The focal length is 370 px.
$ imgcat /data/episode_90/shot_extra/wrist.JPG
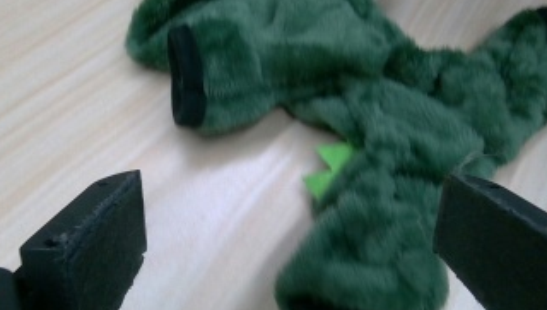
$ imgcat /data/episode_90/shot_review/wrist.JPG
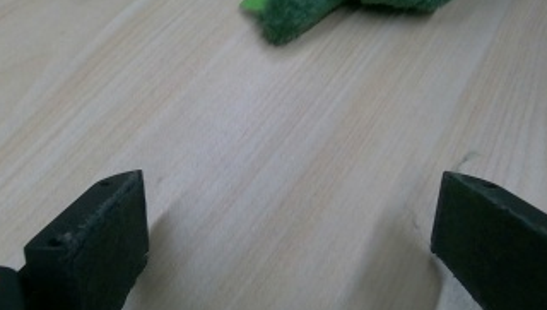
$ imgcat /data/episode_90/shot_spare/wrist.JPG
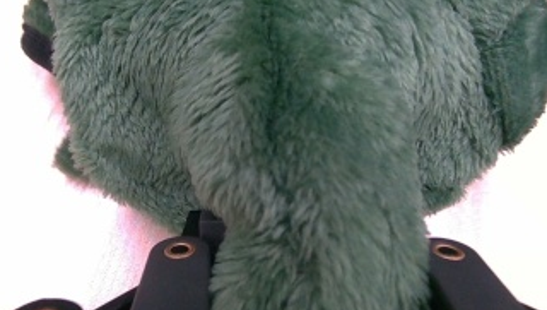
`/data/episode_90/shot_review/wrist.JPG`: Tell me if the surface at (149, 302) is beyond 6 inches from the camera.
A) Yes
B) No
B) No
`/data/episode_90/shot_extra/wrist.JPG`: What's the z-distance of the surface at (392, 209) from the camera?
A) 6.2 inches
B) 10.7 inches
A) 6.2 inches
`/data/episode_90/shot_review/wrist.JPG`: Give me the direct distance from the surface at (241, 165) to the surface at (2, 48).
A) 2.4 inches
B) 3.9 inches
B) 3.9 inches
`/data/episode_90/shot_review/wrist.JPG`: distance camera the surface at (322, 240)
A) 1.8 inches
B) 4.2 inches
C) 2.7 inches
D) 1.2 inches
B) 4.2 inches
